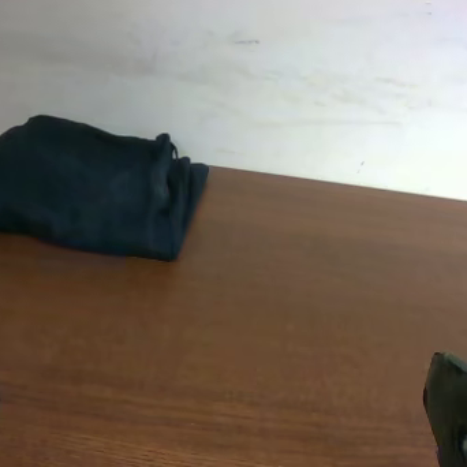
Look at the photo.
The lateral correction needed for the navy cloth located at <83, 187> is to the left.
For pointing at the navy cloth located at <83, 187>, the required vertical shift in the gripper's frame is down.
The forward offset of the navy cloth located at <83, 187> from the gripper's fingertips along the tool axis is 351 millimetres.
